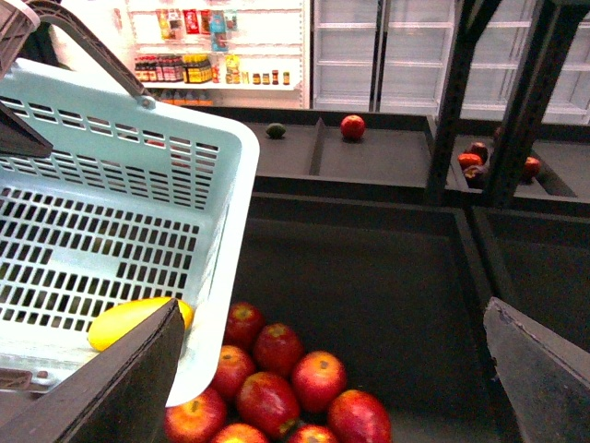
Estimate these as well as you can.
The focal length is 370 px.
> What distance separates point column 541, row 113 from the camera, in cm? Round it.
78 cm
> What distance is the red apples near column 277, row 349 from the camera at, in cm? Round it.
53 cm
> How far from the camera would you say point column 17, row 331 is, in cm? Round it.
44 cm
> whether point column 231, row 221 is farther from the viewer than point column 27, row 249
No
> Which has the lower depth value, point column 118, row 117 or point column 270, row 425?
Point column 118, row 117
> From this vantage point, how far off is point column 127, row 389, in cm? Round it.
7 cm
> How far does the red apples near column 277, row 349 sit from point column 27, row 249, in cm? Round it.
37 cm
